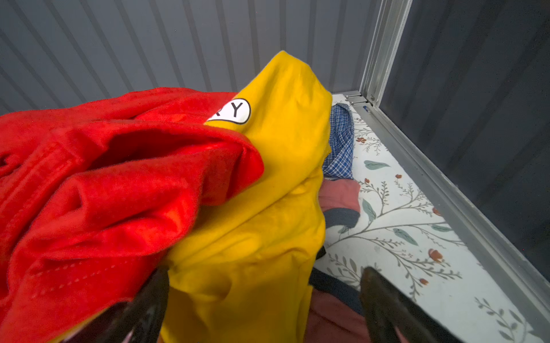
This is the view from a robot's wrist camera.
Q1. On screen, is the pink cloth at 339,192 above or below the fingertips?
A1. above

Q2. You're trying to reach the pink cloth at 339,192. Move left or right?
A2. right

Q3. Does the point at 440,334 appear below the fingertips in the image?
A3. yes

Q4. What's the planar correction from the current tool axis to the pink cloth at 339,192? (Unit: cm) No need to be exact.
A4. 9 centimeters to the right, 3 centimeters down

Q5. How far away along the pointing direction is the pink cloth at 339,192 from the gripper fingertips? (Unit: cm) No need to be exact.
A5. 12 centimeters

